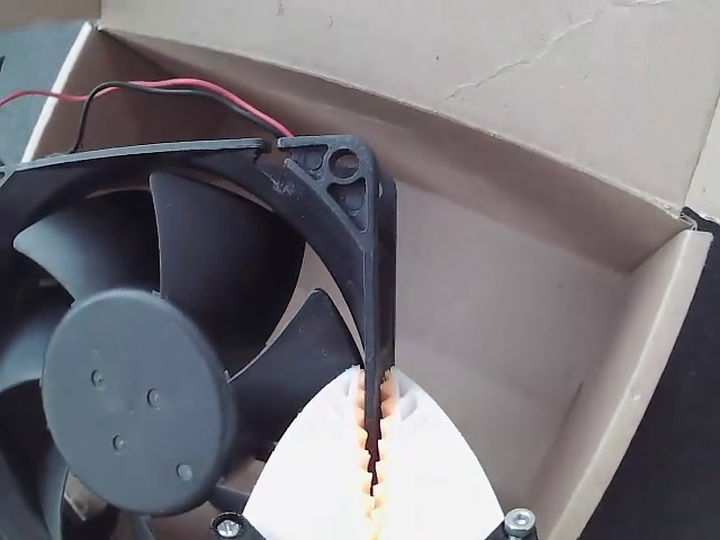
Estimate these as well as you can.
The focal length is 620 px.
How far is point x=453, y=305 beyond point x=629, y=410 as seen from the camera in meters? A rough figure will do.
0.09
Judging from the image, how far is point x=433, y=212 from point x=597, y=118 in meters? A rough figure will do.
0.11
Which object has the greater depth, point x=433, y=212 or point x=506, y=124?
point x=433, y=212
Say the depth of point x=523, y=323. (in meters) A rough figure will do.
0.20
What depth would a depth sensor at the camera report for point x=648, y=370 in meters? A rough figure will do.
0.12
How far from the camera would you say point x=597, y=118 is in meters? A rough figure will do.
0.11
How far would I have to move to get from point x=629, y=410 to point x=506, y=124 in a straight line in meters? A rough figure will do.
0.06
